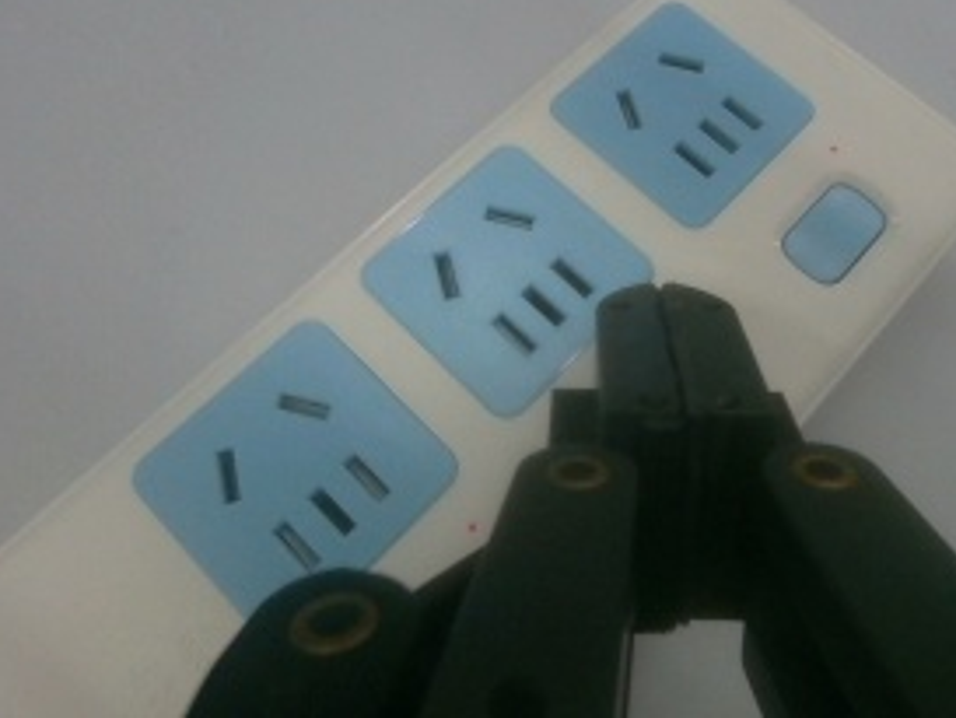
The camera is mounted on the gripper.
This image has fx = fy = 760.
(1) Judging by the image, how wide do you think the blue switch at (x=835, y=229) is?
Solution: Somewhere near 1.1 cm.
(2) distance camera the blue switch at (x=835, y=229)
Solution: About 12.4 cm from the camera.
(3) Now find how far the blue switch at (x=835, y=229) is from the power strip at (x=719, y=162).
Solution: Somewhere around 2.2 cm.
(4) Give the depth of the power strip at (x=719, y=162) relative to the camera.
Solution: It's roughly 12.7 cm from the lens.
